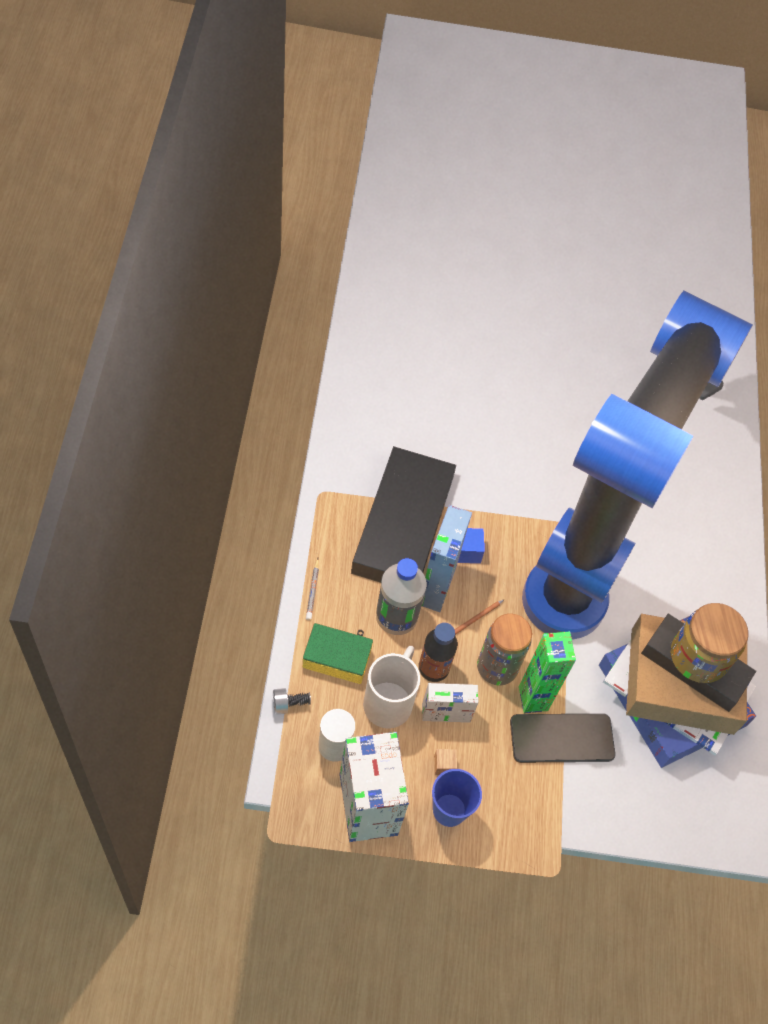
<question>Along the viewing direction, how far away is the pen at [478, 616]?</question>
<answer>1.97 m</answer>
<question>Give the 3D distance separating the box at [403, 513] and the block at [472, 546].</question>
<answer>0.12 m</answer>
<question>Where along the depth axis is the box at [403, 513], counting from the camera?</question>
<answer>2.01 m</answer>
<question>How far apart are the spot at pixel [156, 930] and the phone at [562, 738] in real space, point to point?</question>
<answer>1.07 m</answer>
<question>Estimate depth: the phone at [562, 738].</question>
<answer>1.88 m</answer>
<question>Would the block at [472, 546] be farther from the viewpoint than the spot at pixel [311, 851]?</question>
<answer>no</answer>
